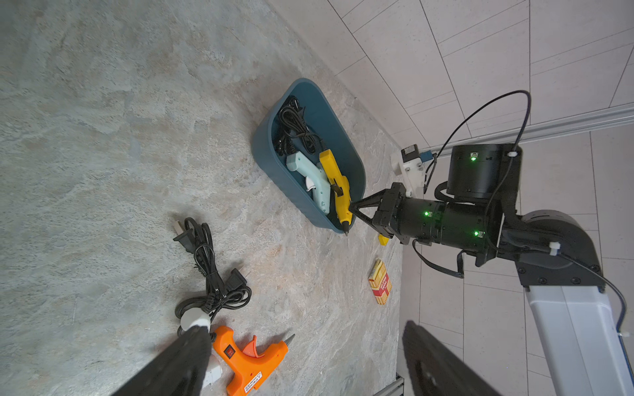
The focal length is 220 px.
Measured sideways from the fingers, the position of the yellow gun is 59 mm to the right.
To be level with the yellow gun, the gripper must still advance 350 mm.
